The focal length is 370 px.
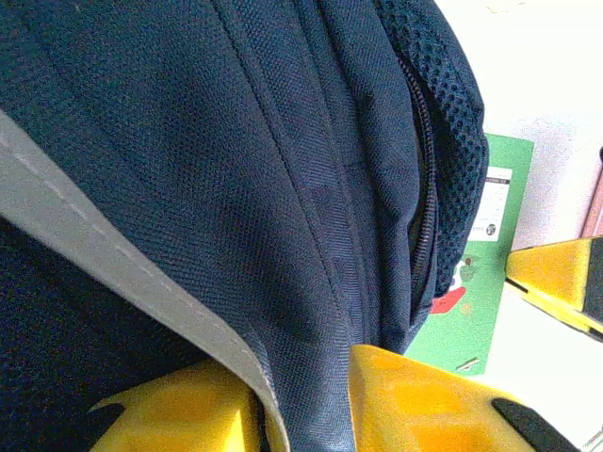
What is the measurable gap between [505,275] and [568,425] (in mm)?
398

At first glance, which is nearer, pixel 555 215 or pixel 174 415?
pixel 174 415

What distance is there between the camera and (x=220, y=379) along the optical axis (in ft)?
0.24

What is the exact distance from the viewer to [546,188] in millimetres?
304

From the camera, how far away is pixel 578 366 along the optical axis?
0.44 metres

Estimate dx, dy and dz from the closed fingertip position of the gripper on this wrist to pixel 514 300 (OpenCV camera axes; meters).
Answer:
(0.181, 0.030, 0.221)

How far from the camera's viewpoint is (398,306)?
0.444 ft

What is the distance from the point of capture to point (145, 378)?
0.08 metres

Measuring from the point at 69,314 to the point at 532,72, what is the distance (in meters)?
0.31

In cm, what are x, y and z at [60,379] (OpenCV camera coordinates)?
(-4.3, 2.8, 6.6)

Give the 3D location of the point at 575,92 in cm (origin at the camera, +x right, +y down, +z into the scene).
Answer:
(22.0, -10.7, 29.6)

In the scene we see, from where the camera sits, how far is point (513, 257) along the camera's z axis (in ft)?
0.69

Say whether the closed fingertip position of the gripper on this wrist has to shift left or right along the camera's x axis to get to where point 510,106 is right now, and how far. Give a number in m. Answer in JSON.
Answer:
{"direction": "right", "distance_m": 0.141}

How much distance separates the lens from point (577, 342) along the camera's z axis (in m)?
0.42

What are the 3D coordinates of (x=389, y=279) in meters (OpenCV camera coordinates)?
(0.031, 0.019, 0.132)

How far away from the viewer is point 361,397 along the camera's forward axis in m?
0.07

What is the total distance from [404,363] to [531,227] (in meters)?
0.28

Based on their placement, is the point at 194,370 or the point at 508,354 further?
the point at 508,354

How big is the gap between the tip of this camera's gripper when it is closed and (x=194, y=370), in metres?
0.03

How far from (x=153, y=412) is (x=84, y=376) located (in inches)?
0.68

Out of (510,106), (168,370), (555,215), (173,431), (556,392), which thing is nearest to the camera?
(173,431)

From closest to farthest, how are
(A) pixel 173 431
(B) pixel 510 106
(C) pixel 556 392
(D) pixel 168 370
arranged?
1. (A) pixel 173 431
2. (D) pixel 168 370
3. (B) pixel 510 106
4. (C) pixel 556 392

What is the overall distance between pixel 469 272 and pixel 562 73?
7.58 inches

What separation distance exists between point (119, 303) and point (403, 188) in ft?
0.30

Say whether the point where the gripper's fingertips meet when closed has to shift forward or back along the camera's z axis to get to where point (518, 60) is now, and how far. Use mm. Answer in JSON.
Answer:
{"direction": "forward", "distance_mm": 152}

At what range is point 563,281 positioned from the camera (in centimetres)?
18.4

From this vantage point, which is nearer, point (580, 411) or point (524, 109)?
point (524, 109)
